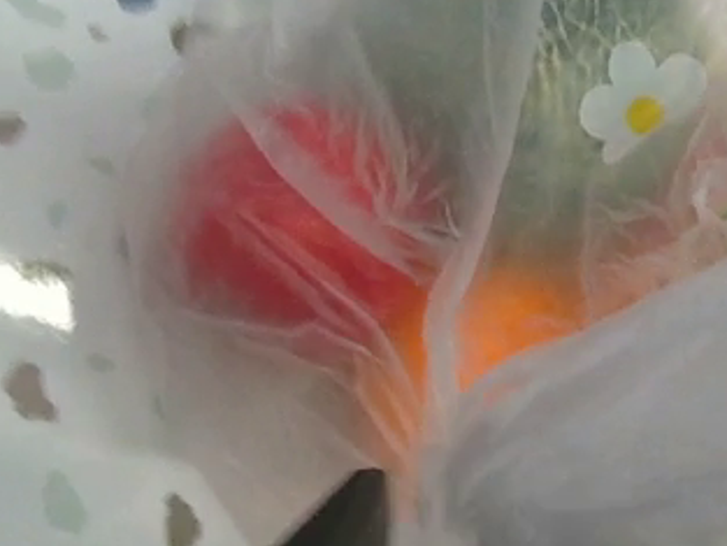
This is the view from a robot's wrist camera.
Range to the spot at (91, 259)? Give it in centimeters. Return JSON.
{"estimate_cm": 29.8}

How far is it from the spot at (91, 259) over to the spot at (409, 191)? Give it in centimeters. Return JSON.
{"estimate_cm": 10.3}

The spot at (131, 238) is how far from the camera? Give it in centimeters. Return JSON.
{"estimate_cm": 30.5}

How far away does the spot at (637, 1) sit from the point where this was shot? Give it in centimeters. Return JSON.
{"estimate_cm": 27.1}

